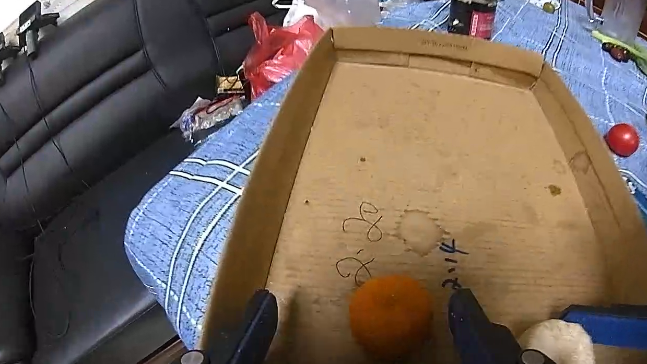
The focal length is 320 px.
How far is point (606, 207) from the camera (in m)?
0.16
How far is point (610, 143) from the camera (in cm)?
21.9
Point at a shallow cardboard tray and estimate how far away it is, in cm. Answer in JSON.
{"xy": [430, 45], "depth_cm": 25.4}
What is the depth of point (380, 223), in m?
0.17
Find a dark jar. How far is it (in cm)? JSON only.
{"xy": [472, 14], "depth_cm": 30.9}
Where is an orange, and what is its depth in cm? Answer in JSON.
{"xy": [390, 317], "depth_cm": 11.2}
